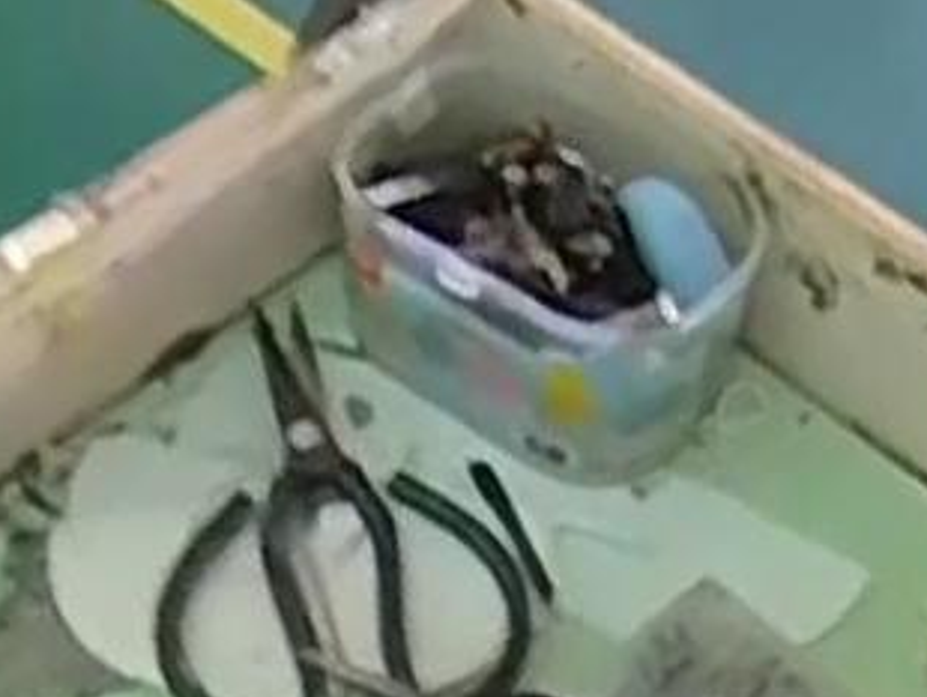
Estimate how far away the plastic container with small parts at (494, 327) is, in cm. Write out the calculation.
Endpoints: (345, 245), (769, 245)
Real size ≈ 13.7 cm
Size in pixels = 769 − 345 = 424 px
Focal length ≈ 2240 px
Distance = focal length × real size ÷ size in pixels = 2240 × 13.7 ÷ 424 = 72.4 cm
